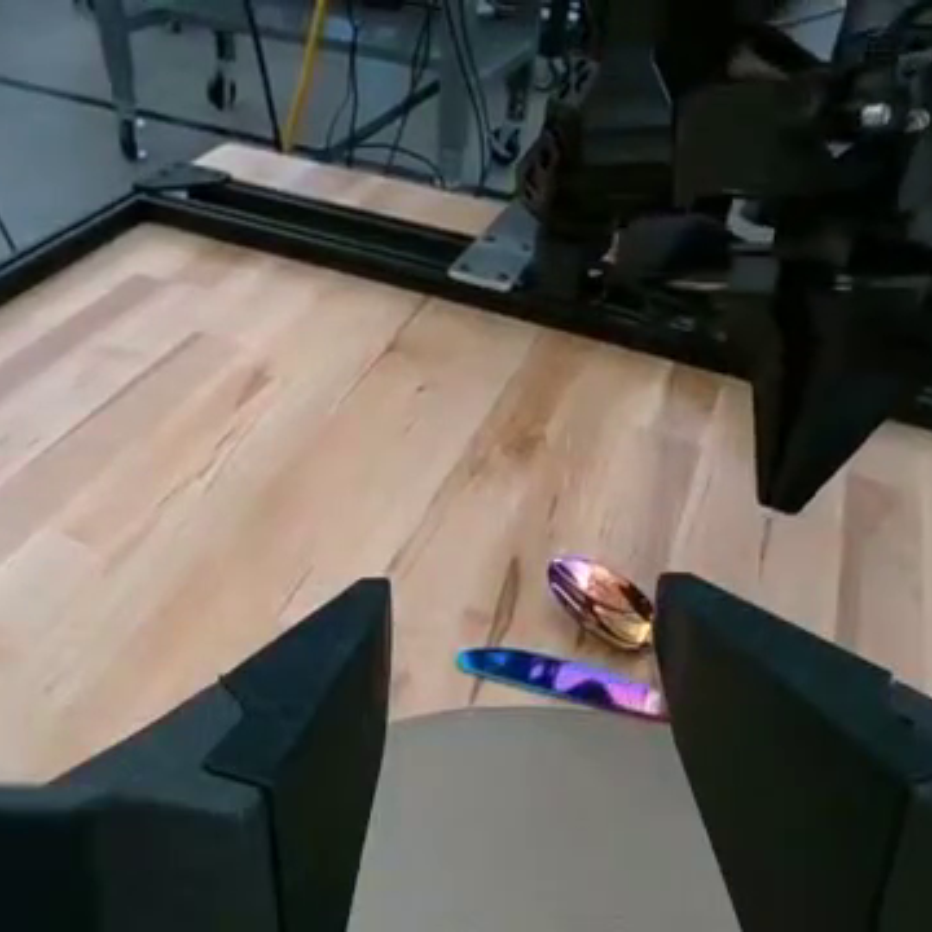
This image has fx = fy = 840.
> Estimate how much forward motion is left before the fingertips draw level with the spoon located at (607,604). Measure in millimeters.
Looks like 275 millimetres.
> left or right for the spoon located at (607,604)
Right!
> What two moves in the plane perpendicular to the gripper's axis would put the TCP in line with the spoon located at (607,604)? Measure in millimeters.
Move the gripper 67 millimetres to the right and 148 millimetres down.
